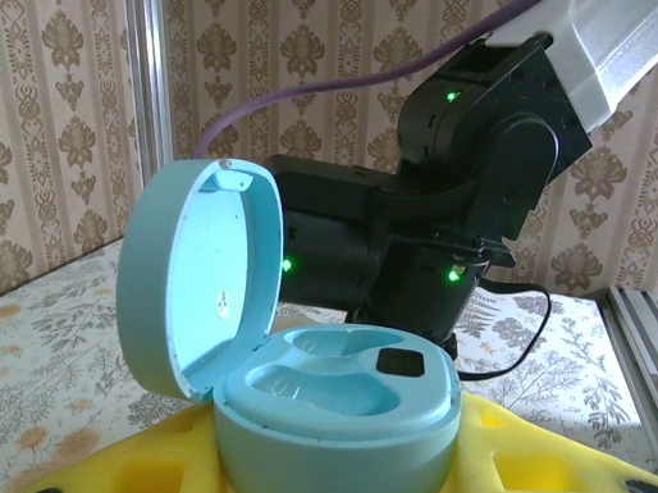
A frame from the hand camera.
What depth does the camera see the surface at (385, 99) at? Measure in millimeters.
709 millimetres.
how far away is the open charging case at (341, 387) from the camera in this shot
Measure in millimeters.
84 millimetres.
Compute the depth of the surface at (206, 246) in camera coordinates. Measure in millimeters.
98 millimetres.
At what distance from the camera does the surface at (387, 442) appear? Measure in millimeters.
69 millimetres.
